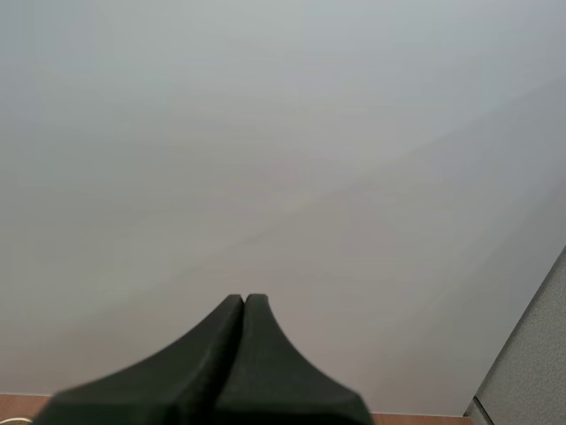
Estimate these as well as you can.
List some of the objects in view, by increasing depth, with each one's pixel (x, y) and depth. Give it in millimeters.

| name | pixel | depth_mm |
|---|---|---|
| white board | [392, 175] | 379 |
| gray partition panel | [526, 383] | 488 |

